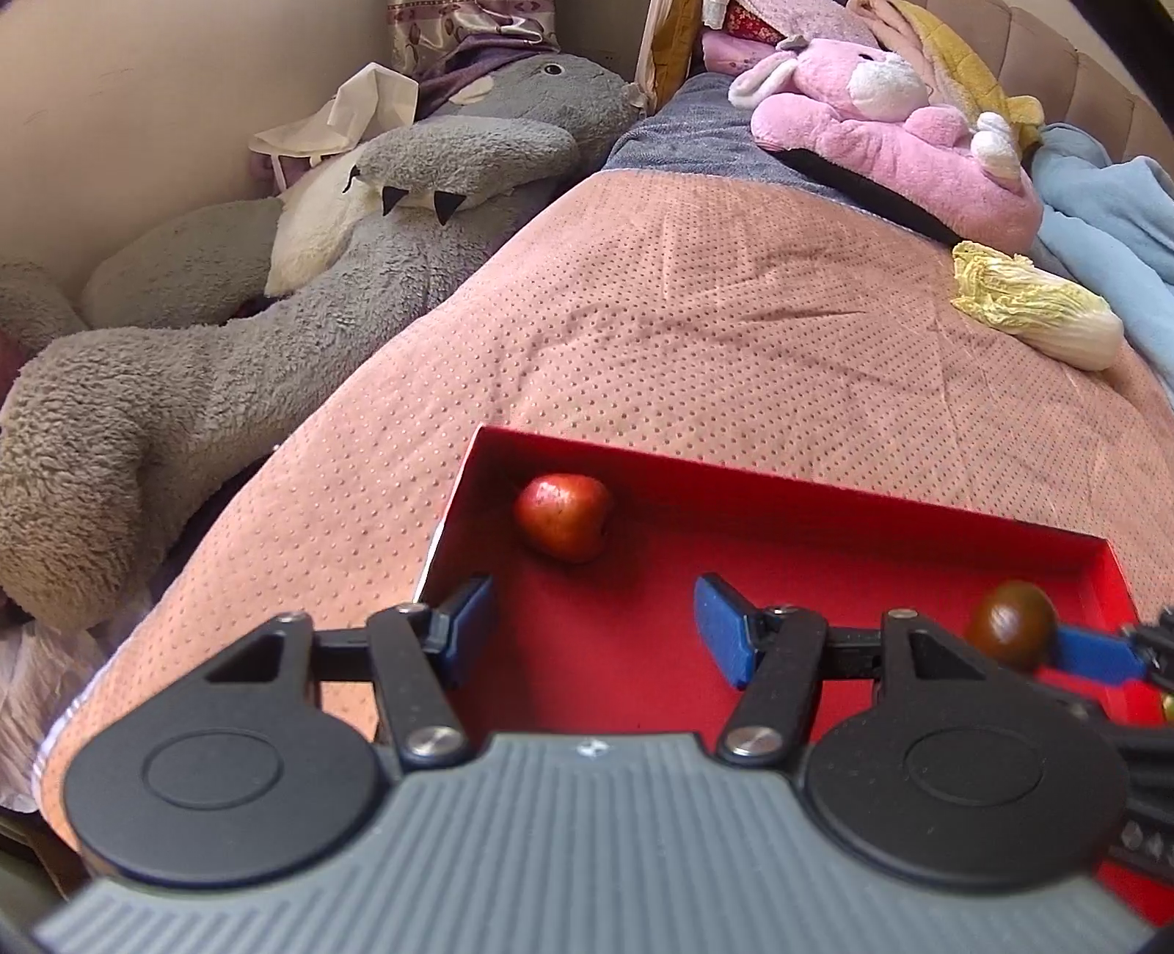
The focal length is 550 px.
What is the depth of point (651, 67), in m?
1.077
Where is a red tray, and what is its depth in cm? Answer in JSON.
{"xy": [596, 647], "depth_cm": 16.7}
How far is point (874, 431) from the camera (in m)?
0.270
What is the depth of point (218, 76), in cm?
65.1
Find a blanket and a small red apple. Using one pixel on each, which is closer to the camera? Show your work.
Blanket: at (776, 329), depth: about 30.3 cm
Small red apple: at (560, 511), depth: about 17.0 cm
Compare the depths: 17.0 < 30.3
Closer to the camera: small red apple
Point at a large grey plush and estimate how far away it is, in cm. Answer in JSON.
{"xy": [148, 385], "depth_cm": 42.2}
